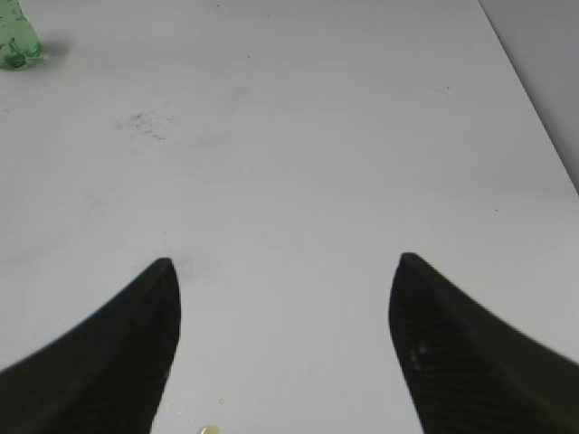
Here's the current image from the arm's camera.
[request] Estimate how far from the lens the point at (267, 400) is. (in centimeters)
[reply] 30.9 centimeters
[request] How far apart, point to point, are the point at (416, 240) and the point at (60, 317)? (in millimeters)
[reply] 295 millimeters
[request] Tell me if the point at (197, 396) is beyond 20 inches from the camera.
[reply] no
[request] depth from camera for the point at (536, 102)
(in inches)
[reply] 19.8 inches
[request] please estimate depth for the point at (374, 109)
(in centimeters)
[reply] 48.7 centimeters
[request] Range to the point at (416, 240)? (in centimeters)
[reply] 38.5 centimeters
